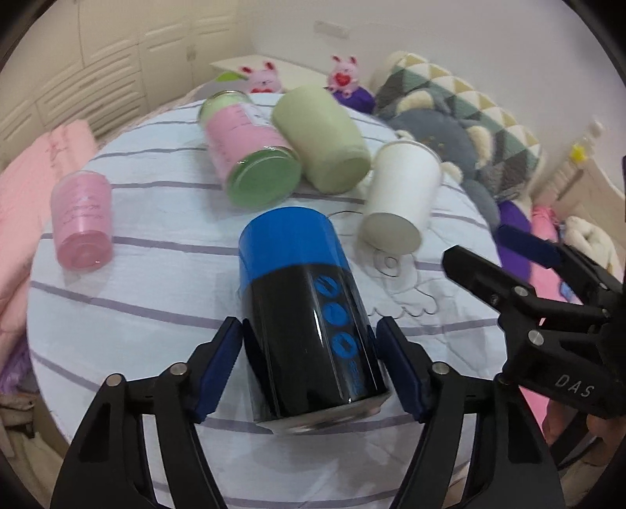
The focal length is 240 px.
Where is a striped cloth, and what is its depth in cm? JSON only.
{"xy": [133, 317], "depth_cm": 13.9}
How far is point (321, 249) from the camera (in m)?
0.115
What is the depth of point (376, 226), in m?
0.181
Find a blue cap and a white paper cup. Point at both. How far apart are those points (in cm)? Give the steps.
Blue cap: pixel (283, 237), depth ≈ 11.6 cm
White paper cup: pixel (407, 179), depth ≈ 17.5 cm
Difference across the image ≈ 10.6 cm
Depth difference = 17.5 − 11.6 = 5.9 cm
Distance = √(difference across the image² + depth difference²) = √(10.6² + 5.9²) = 12.1 cm
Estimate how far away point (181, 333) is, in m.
0.142
